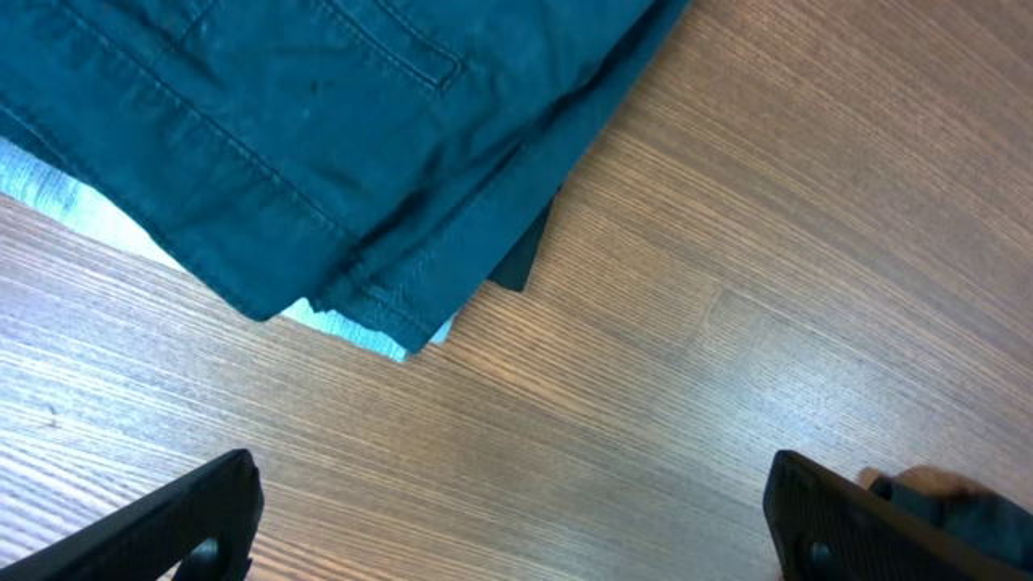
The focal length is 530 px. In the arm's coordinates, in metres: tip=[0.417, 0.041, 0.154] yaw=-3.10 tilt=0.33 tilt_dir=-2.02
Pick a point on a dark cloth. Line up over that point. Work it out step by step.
Dark cloth: at (334, 142)
Spot straight below the gripper: (460, 306)
Offset right in the picture ≈ -0.042 m
Offset up in the picture ≈ 0.068 m
Picture right, in the arm's axes = (cos(yaw), sin(yaw)) = (cos(-3.10), sin(-3.10)) = (-0.999, -0.042)
Picture up, in the arm's axes = (-sin(yaw), cos(yaw)) = (0.042, -0.999)
Move = offset right * picture right + offset up * picture up = -0.042 * (-0.999, -0.042) + 0.068 * (0.042, -0.999) = (0.045, -0.066) m
New position = tip + move = (0.417, 0.041) + (0.045, -0.066) = (0.462, -0.025) m
Distance to move = sqrt(0.045^2 + (-0.066)^2) = 0.080 m
Already lined up (within 0.02 m)? 0.080 >= 0.02, so no
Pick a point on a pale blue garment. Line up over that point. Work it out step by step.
Pale blue garment: at (58, 196)
Spot straight below the gripper: (460, 306)
Offset right in the picture ≈ -0.158 m
Offset up in the picture ≈ 0.051 m
Picture right, in the arm's axes = (cos(yaw), sin(yaw)) = (cos(-3.10), sin(-3.10)) = (-0.999, -0.042)
Picture up, in the arm's axes = (-sin(yaw), cos(yaw)) = (0.042, -0.999)
Move = offset right * picture right + offset up * picture up = -0.158 * (-0.999, -0.042) + 0.051 * (0.042, -0.999) = (0.160, -0.044) m
New position = tip + move = (0.417, 0.041) + (0.160, -0.044) = (0.577, -0.003) m
Distance to move = sqrt(0.160^2 + (-0.044)^2) = 0.166 m
Already lined up (within 0.02 m)? 0.166 >= 0.02, so no
